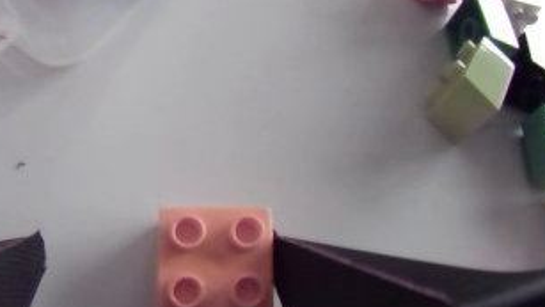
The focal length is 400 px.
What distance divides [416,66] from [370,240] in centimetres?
8.3

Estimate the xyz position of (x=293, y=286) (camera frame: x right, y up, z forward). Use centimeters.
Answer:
(0.6, -3.1, 9.3)

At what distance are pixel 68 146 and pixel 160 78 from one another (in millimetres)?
42

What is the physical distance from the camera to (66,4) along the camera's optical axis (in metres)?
0.144

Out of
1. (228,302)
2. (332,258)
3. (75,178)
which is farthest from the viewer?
(75,178)

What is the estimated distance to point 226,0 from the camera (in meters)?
0.165

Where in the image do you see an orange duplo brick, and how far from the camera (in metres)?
(217, 263), 0.102 metres

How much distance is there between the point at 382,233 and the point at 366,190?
0.054 ft

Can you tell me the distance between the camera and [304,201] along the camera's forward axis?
0.137 m

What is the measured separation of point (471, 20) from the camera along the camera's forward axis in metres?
0.165

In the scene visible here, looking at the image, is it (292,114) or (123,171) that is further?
(292,114)

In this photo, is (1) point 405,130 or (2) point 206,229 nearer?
(2) point 206,229

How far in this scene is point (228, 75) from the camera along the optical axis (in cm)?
14.9

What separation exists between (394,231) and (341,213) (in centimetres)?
2.2

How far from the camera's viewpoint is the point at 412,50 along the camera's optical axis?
0.177 m

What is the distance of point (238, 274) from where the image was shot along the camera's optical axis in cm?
10.2

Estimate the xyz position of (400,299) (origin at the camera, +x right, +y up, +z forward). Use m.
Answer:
(0.020, -0.021, 0.056)

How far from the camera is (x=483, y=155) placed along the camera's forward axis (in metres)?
0.164
